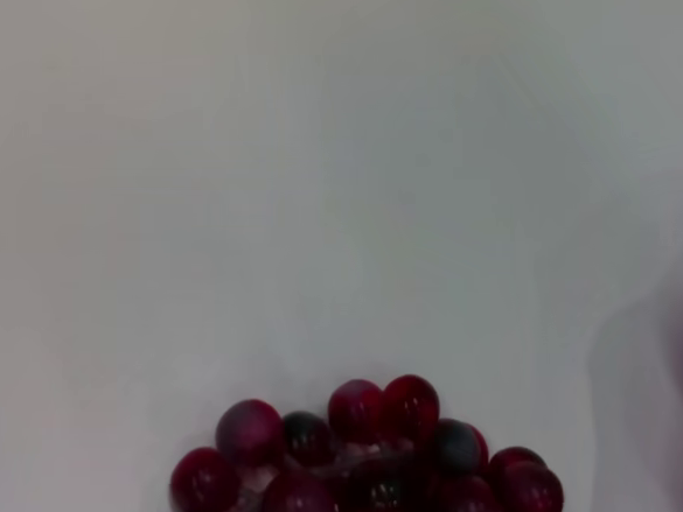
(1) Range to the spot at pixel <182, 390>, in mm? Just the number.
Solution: 213
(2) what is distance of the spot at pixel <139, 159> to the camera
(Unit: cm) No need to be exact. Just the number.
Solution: 25
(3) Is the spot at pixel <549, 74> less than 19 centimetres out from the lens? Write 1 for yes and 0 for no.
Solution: 0
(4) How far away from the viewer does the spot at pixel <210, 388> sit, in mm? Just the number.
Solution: 214
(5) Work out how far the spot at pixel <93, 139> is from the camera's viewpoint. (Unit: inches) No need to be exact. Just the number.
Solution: 10
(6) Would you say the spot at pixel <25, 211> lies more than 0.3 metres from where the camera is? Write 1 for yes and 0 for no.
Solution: 0
